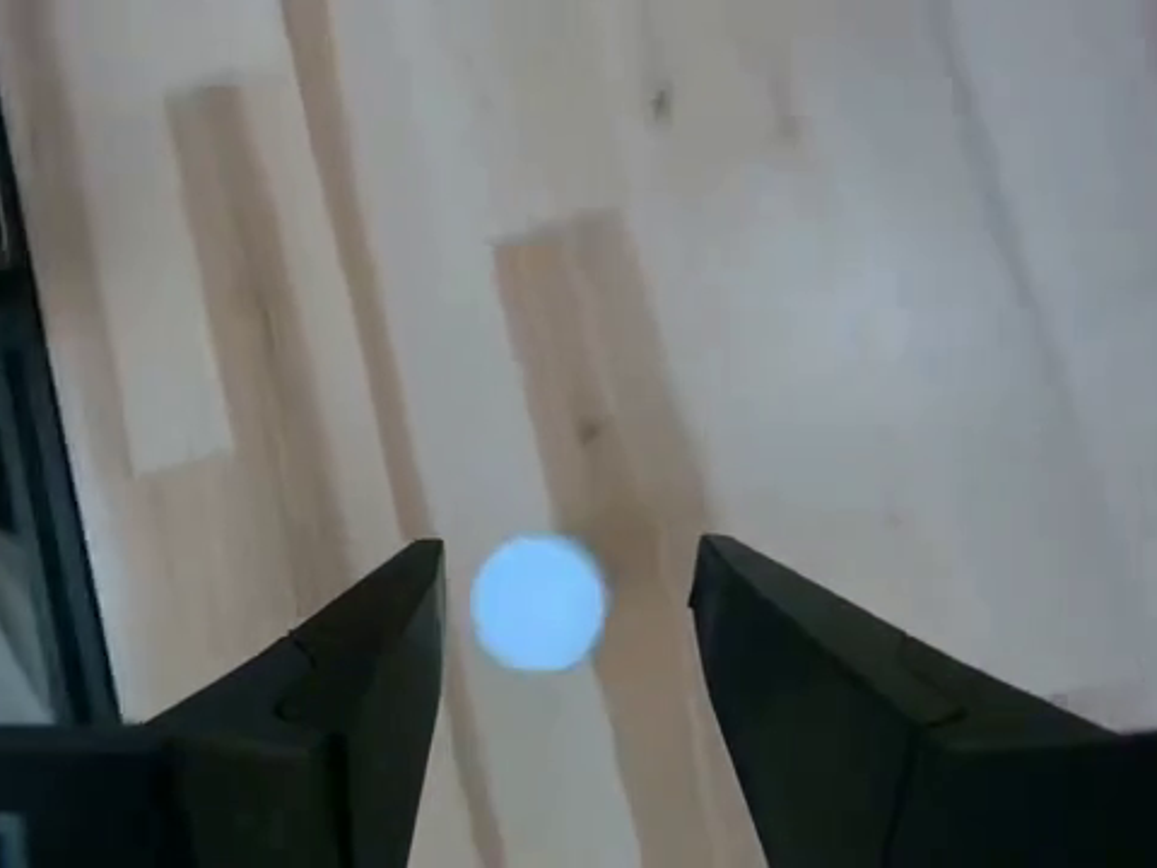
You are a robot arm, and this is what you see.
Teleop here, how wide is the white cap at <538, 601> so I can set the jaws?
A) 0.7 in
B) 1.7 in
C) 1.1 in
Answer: C)
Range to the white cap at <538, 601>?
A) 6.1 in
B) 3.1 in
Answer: A)
